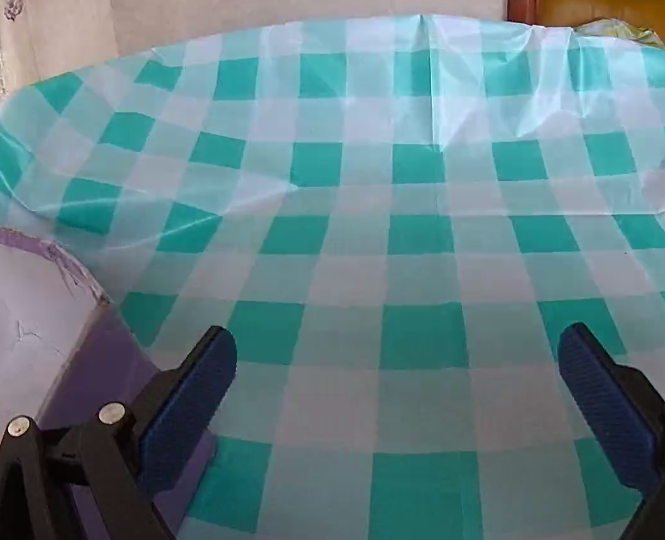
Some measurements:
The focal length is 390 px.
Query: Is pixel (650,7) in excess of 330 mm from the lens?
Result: Yes.
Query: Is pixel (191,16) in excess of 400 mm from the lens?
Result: Yes.
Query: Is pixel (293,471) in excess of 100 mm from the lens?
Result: Yes.
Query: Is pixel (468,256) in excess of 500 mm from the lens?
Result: No.
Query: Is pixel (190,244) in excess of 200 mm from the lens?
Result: Yes.
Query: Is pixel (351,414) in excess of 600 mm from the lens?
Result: No.
